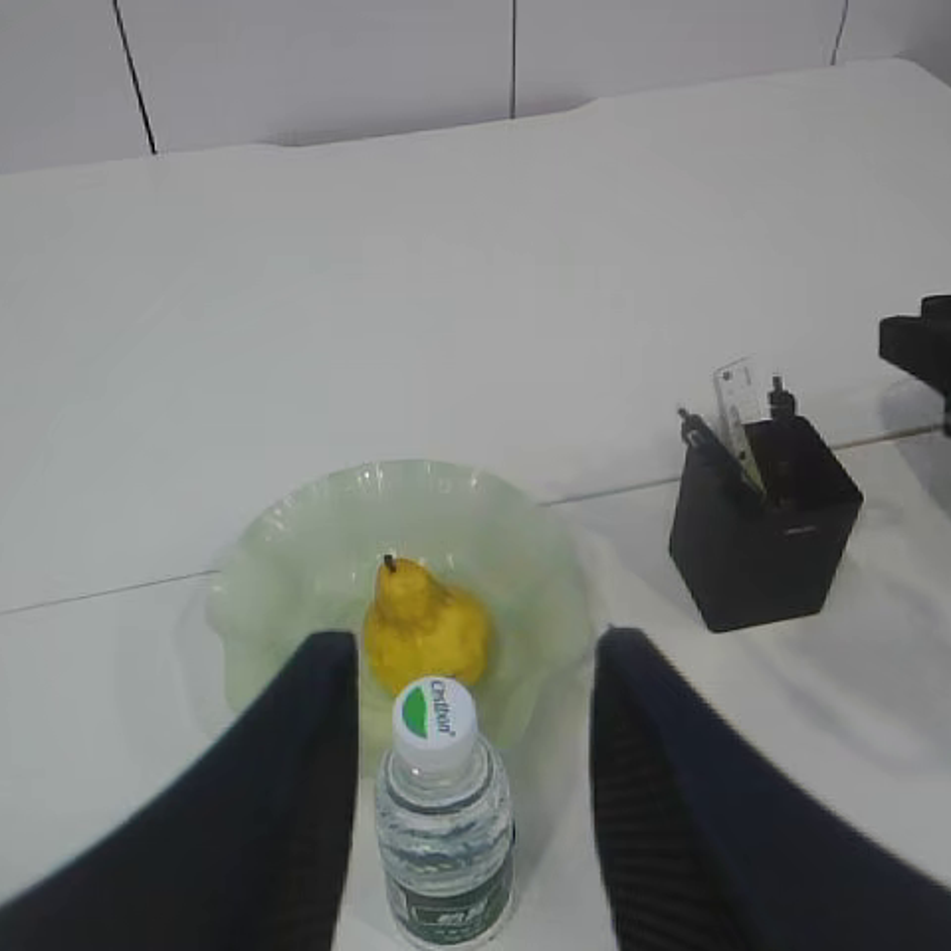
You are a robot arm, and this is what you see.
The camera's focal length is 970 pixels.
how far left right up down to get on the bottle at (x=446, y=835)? 8 mm to the left, 207 mm down.
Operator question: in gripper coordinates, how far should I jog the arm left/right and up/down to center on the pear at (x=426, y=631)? 21 mm to the left, 210 mm down.
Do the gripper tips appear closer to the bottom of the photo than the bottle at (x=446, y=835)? No.
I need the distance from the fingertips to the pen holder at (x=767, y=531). 443 mm.
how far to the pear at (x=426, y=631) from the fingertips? 410 mm.
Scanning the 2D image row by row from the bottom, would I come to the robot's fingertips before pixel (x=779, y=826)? No.
